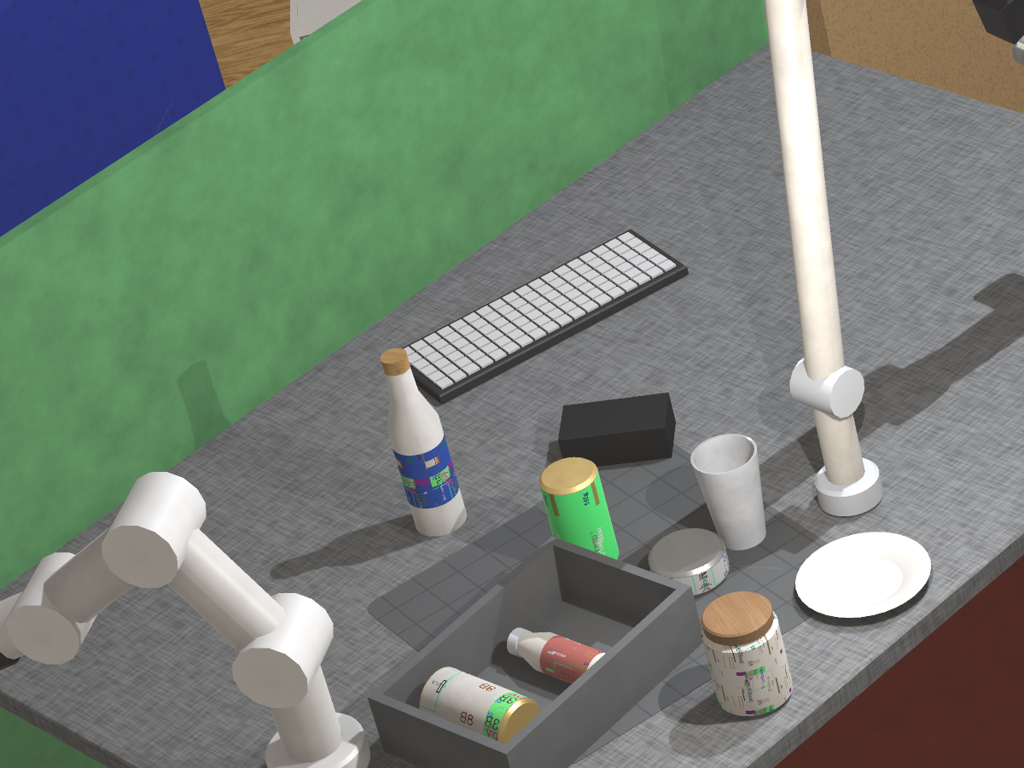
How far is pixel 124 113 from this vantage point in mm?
5088

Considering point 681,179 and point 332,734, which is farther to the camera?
point 681,179

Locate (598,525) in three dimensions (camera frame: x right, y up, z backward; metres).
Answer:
(0.095, -0.154, -4.191)

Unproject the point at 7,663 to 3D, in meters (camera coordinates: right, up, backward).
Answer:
(-0.539, -0.298, -4.096)

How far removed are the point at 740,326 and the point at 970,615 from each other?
820mm

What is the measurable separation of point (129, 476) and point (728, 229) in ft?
2.65

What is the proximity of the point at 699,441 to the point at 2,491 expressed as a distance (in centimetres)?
80.5

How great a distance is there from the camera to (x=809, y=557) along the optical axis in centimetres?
414.0

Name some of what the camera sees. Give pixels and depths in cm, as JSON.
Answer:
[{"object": "plate", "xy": [863, 574], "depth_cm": 411.2}, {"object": "bottle", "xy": [553, 654], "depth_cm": 405.6}]

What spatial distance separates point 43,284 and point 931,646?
143.3 centimetres

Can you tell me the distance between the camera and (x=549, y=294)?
468.7 cm

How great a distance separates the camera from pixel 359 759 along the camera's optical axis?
4017 millimetres

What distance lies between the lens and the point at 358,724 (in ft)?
13.28

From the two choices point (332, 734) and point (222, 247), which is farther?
point (222, 247)

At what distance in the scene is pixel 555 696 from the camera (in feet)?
13.32

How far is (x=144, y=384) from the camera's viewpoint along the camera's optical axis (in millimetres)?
4524

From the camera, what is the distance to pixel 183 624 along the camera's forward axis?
170.23 inches

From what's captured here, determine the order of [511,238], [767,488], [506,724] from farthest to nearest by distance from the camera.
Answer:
[511,238] → [767,488] → [506,724]
